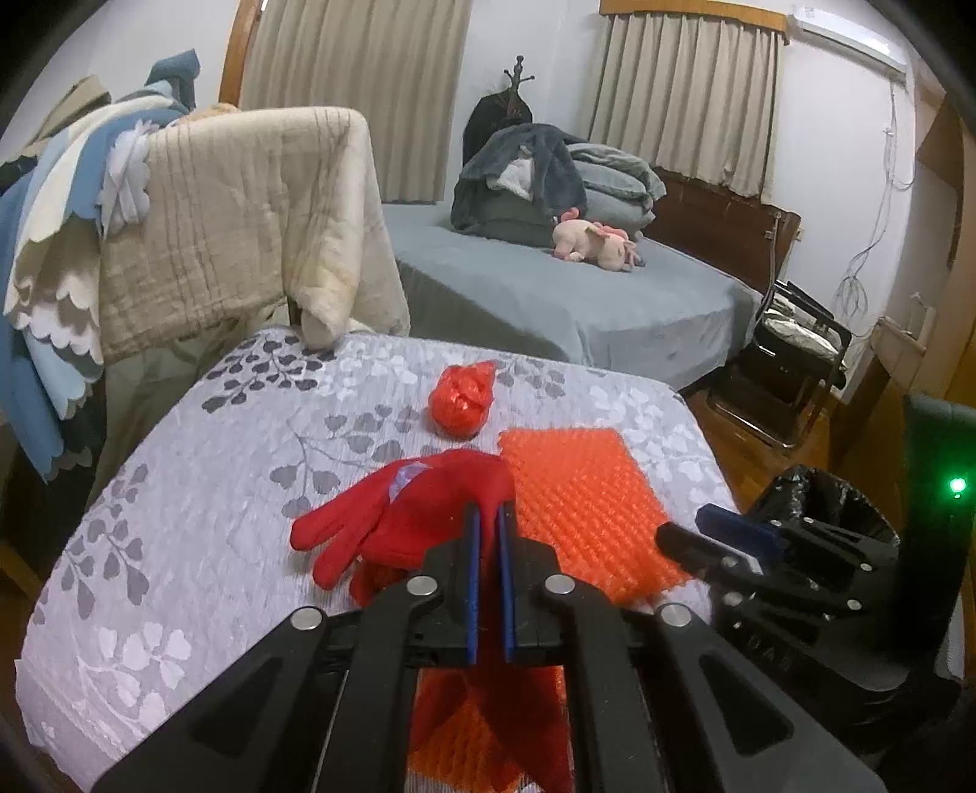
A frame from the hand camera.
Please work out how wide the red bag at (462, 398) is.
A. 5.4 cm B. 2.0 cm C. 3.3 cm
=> A
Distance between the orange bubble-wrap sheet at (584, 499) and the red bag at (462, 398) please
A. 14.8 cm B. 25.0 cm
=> A
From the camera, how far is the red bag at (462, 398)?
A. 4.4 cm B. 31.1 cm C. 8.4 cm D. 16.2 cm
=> B
